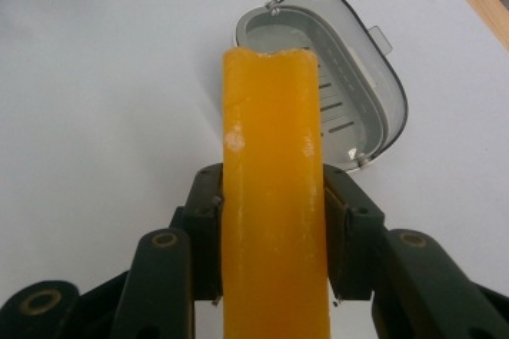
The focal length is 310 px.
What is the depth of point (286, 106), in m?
0.09
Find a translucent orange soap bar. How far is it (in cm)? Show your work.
Pixel: (273, 222)
Endpoints: (224, 197), (322, 193)
Span in pixels = √((322 - 224)² + (197 - 193)²) = 98 px
Physical span ≈ 2.7 cm
Distance = focal length · physical span / span in pixels = 310 · 2.7 / 98 = 8.5 cm
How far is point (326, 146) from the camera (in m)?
0.20
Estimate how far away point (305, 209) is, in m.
0.09
